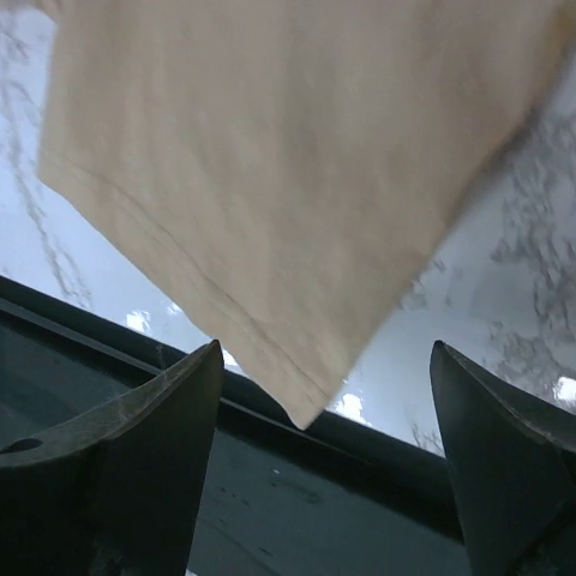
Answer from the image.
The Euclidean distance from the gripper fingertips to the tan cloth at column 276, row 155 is 7.5 centimeters.
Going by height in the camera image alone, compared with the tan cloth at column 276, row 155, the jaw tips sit lower.
